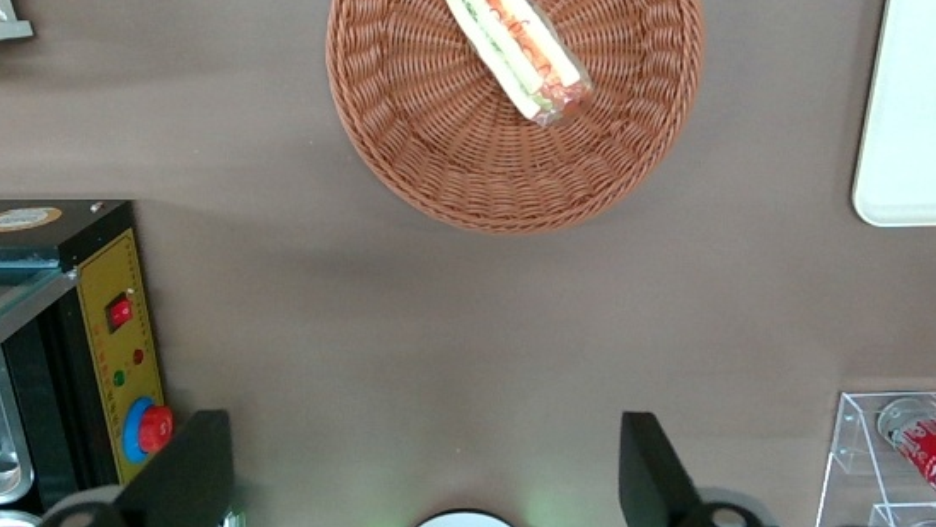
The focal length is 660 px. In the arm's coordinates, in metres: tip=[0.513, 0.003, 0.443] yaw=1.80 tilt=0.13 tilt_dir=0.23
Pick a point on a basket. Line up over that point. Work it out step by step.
Basket: pixel (432, 123)
Where the gripper would land: (463, 125)
Gap right in the picture ≈ -0.026 m
Gap up in the picture ≈ 0.002 m
Picture right, in the arm's axes = (cos(yaw), sin(yaw)) = (cos(1.80), sin(1.80)) = (-0.227, 0.974)
Picture up, in the arm's axes = (-sin(yaw), cos(yaw)) = (-0.974, -0.227)
Move = gap right × picture right + gap up × picture up = -0.026 × (-0.227, 0.974) + 0.002 × (-0.974, -0.227) = (0.004, -0.026) m
New position = tip + move = (0.513, 0.003) + (0.004, -0.026) = (0.517, -0.023) m
Length of the move = √(0.004² + (-0.026)²) = 0.026 m
Lined up already (within 0.02 m)? 0.026 ≥ 0.02, so no
